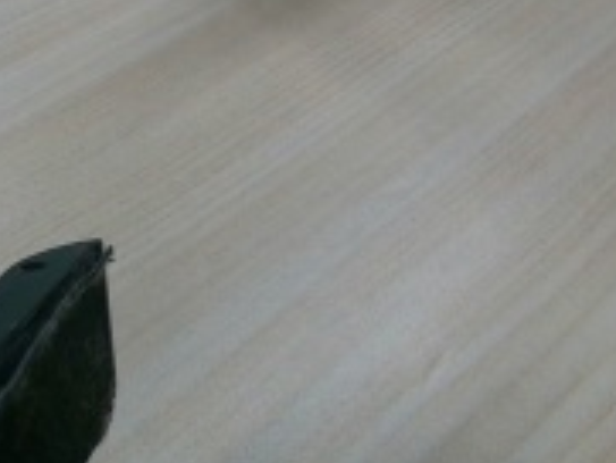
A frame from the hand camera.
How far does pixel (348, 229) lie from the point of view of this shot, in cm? Close to 16 centimeters.
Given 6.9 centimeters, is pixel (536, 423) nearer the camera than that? no
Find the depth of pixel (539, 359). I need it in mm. It's roughly 138 millimeters from the lens.
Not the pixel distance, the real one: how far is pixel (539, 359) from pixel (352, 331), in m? Roughly 0.04 meters in a straight line.
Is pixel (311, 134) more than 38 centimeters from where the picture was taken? no
